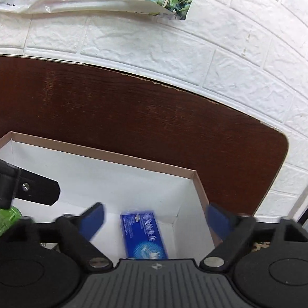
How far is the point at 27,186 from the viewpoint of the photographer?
104 mm

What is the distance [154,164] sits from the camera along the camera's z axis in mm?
284

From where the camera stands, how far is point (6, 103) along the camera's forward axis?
240mm

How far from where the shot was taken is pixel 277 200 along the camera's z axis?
0.42 meters

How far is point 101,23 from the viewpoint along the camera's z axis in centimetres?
23.6

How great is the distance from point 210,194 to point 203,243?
0.13 metres

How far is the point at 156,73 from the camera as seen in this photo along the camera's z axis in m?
0.28

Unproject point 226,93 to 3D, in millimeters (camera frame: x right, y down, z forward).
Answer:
(120, -101, 299)

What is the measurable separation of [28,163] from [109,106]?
162 mm

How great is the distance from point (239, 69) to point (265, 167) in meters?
0.18

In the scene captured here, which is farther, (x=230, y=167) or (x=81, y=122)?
(x=230, y=167)

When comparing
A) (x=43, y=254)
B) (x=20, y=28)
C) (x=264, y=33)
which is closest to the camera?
(x=43, y=254)

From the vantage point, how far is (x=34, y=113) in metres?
0.25

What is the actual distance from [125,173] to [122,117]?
0.273ft

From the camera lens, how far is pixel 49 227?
0.08 meters

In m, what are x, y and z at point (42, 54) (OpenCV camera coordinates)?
(-0.175, -0.157, 0.243)

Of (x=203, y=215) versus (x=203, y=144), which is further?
(x=203, y=144)
